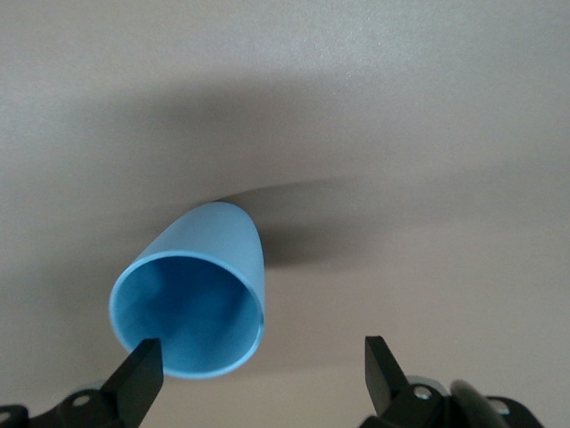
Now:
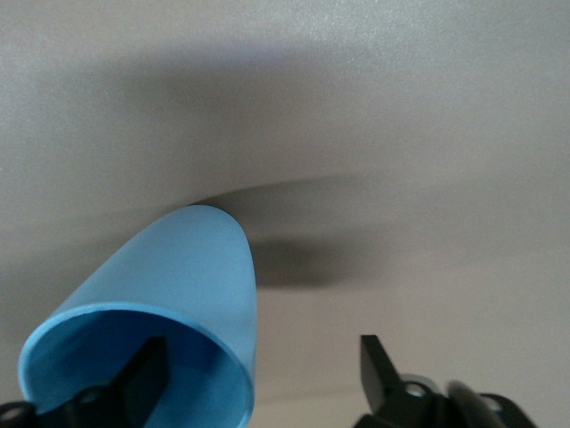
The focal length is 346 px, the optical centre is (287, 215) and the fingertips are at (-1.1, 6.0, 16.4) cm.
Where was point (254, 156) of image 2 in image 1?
[262, 163]
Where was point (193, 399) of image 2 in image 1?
[218, 337]
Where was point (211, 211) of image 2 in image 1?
[227, 207]
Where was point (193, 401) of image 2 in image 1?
[218, 338]
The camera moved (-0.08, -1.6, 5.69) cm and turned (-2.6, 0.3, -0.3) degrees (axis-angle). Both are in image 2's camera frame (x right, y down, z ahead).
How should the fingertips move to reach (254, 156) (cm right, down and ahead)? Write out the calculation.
Same point in image 1: (262, 163)
Lens distortion: small
Corrected for the turn = (262, 163) rotated by (2.6, -0.3, 0.3) degrees = (260, 147)
Shift in y = 147 - 156 = -9 px, too small to triangulate
Estimated depth ≈ 18.8 cm
Right of the camera = (x - centre x) * depth / focal length = (254 - 287) * 18.8 / 346 = -1.8 cm
Down from the camera = (y - centre y) * depth / focal length = (156 - 215) * 18.8 / 346 = -3.2 cm
Offset = (right, down, depth) - fingertips = (-1.8, -3.2, 18.8) - (-1.1, 6.0, 16.4) = (-0.7, -9.2, 2.4) cm
Is that point where the fingertips would close? no
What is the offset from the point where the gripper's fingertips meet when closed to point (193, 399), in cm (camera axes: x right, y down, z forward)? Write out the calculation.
Same point in image 1: (218, 337)
Lens distortion: small
Corrected for the turn = (218, 337) rotated by (2.6, -0.3, 0.3) degrees = (217, 319)
Shift in y = 319 - 399 = -80 px
Pixels from centre = 319 - 215 = 104 px
Depth = (focal length * move down - pixels from centre * move ahead) / shift = (346 * (-1.6) - 104 * 5.69) / (-80) = (-553.6 - 591.76) / (-80) = -1145.36 / (-80) = 14.3 cm
Right of the camera = (x - centre x) * depth / focal length = (193 - 287) * 14.3 / 346 = -3.9 cm
Down from the camera = (y - centre y) * depth / focal length = (399 - 215) * 14.3 / 346 = 7.6 cm
Offset = (right, down, depth) - fingertips = (-3.9, 7.6, 14.3) - (-1.1, 6.0, 16.4) = (-2.8, 1.6, -2.1) cm
Is that point where the fingertips would close? maybe
